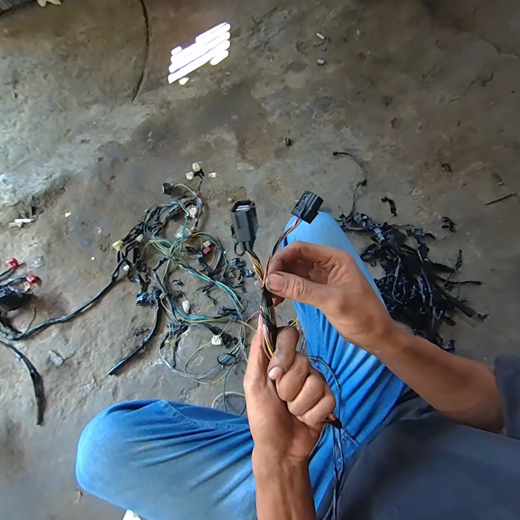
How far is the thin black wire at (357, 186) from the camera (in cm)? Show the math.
Edges: (338, 151), (352, 216)
Real size ≈ 23.4 cm
Size in pixels = √((352 - 338)² + (216 - 151)²) = 66 px
Focal length ≈ 250 px
Distance = focal length × real size / size in pixels = 250 × 23.4 / 66 = 88.6 cm
